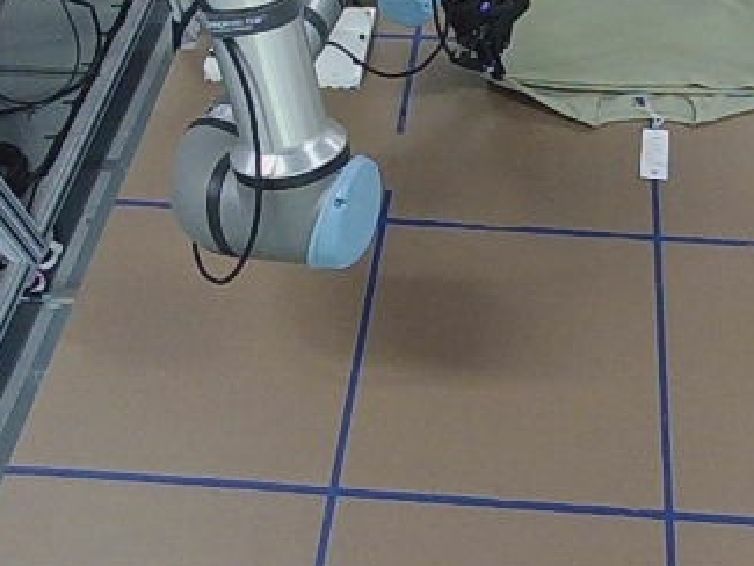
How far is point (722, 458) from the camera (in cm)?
104.4
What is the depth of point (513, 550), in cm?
98.1
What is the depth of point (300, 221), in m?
0.832
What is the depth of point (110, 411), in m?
1.075
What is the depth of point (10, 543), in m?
0.983
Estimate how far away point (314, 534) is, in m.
0.991
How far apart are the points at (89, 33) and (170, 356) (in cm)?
173.1
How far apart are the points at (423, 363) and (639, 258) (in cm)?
34.3
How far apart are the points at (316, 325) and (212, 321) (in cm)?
14.1
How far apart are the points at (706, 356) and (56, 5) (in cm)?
229.2
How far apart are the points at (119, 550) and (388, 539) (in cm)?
30.6
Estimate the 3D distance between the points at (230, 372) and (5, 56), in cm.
188.4
